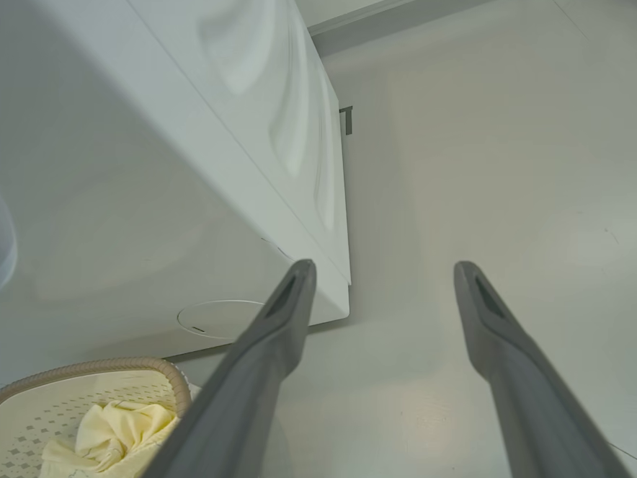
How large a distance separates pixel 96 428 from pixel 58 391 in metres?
0.057

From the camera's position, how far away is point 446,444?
32.4cm

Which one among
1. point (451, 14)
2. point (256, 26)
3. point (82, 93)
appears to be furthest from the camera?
point (451, 14)

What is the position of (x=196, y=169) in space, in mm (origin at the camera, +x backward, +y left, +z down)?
(-217, 71, -41)

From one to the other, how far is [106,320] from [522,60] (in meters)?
0.722

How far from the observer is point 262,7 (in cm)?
37.2

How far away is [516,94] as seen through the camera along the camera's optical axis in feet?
1.771

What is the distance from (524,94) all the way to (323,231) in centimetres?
42.8

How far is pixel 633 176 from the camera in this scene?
38.5 cm

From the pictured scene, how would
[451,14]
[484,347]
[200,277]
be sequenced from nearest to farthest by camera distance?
[484,347] < [200,277] < [451,14]

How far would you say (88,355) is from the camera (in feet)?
1.500

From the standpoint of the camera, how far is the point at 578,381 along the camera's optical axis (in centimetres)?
30.2

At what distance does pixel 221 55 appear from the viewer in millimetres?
269

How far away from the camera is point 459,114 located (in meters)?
0.566

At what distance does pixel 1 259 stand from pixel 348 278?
0.312 meters

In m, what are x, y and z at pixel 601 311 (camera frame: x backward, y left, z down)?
(-0.324, -0.289, 0.076)

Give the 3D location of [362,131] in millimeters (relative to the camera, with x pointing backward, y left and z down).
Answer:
(-638, -79, -195)

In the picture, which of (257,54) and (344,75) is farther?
(344,75)

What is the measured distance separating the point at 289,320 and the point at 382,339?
13.71 inches

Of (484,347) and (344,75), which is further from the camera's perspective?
(344,75)

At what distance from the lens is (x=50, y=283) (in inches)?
12.21

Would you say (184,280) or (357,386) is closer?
(184,280)

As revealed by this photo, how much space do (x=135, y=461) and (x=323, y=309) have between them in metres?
0.248
